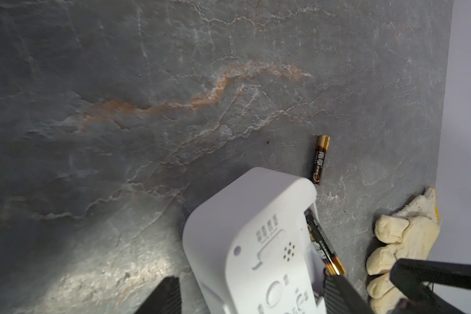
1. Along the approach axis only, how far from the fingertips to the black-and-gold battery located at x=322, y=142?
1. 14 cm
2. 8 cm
1
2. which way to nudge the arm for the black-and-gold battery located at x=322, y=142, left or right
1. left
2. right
2
